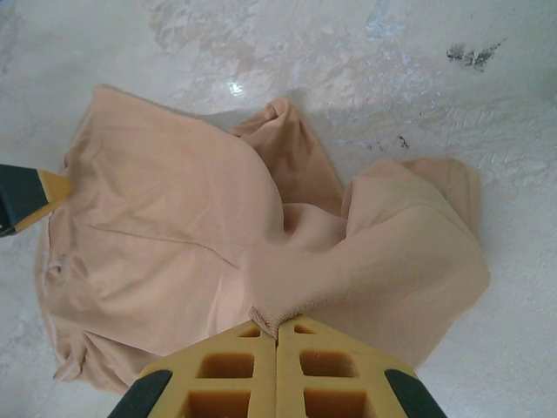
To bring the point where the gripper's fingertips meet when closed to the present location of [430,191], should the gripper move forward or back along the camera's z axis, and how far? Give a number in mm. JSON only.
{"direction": "forward", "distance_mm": 117}

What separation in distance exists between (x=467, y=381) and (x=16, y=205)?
40.6 cm

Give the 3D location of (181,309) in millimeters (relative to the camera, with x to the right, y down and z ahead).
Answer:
(-91, 98, 326)

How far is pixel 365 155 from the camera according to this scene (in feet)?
0.89

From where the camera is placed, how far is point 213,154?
328 millimetres

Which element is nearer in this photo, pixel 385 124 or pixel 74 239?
pixel 385 124

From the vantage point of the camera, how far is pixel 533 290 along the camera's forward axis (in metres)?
0.21

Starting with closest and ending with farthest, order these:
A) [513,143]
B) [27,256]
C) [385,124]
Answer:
[513,143] → [385,124] → [27,256]

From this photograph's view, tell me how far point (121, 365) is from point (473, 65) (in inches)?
16.30

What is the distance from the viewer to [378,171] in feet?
0.83

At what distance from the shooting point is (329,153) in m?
0.29

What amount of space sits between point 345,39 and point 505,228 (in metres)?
0.19

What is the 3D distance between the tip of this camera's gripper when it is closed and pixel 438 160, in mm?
197

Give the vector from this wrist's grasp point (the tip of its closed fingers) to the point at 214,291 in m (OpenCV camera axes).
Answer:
(-0.056, 0.042, 0.215)

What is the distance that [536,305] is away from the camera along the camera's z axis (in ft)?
0.69

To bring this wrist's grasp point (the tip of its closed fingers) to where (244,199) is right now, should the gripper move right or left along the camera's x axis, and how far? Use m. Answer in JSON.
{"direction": "left", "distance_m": 0.027}

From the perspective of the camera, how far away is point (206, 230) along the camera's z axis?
325mm

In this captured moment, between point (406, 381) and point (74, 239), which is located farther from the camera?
point (74, 239)

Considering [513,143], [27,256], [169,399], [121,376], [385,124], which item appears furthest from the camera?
[27,256]

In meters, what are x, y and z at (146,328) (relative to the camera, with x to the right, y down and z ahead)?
(-0.131, 0.123, 0.345)

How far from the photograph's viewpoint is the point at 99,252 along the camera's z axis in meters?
0.39

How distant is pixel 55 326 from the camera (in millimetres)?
413

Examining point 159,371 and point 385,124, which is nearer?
point 159,371

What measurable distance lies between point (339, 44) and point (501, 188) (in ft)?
0.56

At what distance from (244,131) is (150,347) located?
23.1cm

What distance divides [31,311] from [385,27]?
1.809 feet

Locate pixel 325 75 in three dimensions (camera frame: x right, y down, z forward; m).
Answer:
(0.042, -0.114, 0.296)
